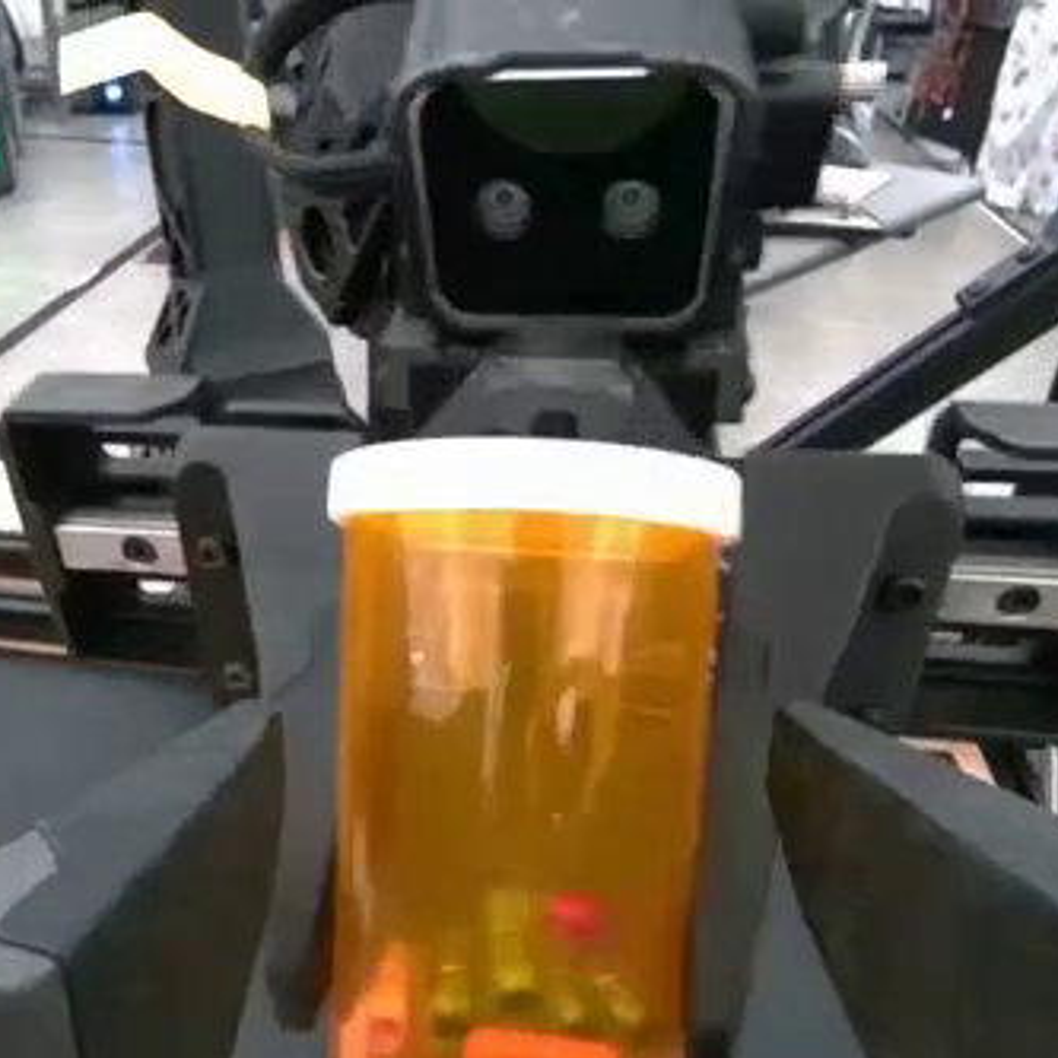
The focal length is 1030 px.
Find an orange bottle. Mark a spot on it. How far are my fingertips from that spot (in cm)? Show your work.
Where the fingertips would meet: pixel (520, 762), depth ≈ 11.0 cm
Orange bottle: pixel (532, 779), depth ≈ 9.6 cm
Forward = object depth − fingertip depth = 9.6 − 11.0 = -1.4 cm
Right of the fingertips ≈ 0.0 cm
Down from the fingertips ≈ -0.1 cm
Straight-line distance = √(forward² + right² + down²) = √((-1.4)² + 0.0² + (-0.1)²) = 1.4 cm
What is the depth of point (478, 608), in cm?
9.7
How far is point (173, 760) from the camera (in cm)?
9.0
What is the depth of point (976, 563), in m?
0.158
